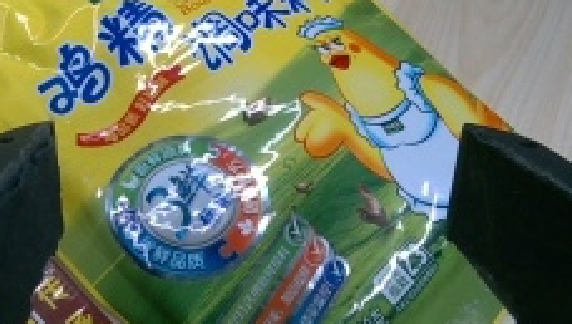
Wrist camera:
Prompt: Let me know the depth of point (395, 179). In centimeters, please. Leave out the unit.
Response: 16.1

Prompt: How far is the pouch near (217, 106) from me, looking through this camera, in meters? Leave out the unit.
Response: 0.161

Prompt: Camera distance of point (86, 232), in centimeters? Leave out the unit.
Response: 13.9

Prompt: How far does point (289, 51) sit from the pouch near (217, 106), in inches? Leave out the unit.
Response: 1.3

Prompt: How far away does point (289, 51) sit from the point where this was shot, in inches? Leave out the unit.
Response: 6.9

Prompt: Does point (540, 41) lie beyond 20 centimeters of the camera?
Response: Yes

